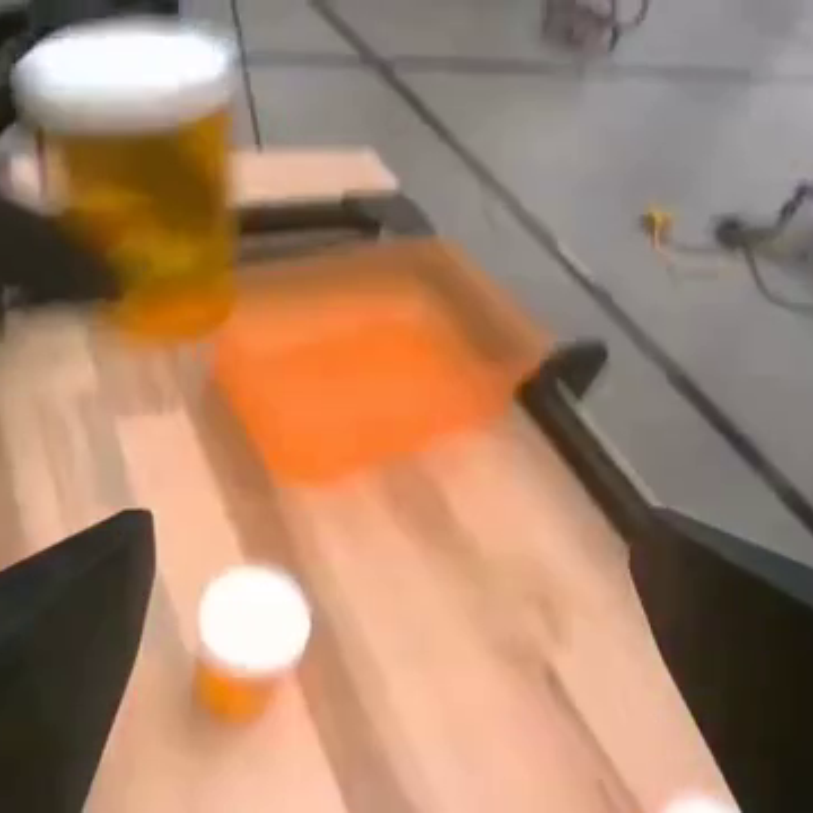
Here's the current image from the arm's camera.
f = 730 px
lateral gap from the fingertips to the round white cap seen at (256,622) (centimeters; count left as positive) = 3.9
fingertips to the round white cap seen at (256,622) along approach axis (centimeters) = 14.5
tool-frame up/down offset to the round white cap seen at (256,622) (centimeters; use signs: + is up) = -12.5
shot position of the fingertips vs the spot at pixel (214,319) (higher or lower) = lower
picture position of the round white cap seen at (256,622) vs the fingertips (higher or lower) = lower
